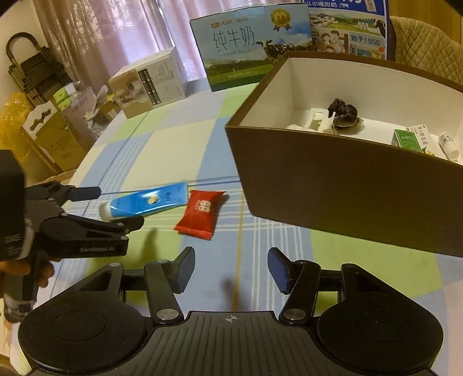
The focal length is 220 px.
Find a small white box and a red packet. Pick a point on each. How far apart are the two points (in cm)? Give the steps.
Small white box: at (147, 82), depth ≈ 46.2 cm
Red packet: at (199, 214), depth ≈ 24.6 cm
Offset in the image plane ≈ 35.9 cm
Depth offset = 46.2 - 24.6 = 21.6 cm
Straight-line distance = sqrt(offset in the image plane^2 + depth offset^2) = sqrt(35.9^2 + 21.6^2) = 41.9 cm
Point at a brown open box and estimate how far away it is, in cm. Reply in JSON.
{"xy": [341, 185], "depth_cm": 15.3}
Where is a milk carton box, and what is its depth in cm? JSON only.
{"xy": [249, 43], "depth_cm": 40.1}
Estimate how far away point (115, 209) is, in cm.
28.0
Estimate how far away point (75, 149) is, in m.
0.939
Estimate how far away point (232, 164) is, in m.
0.312
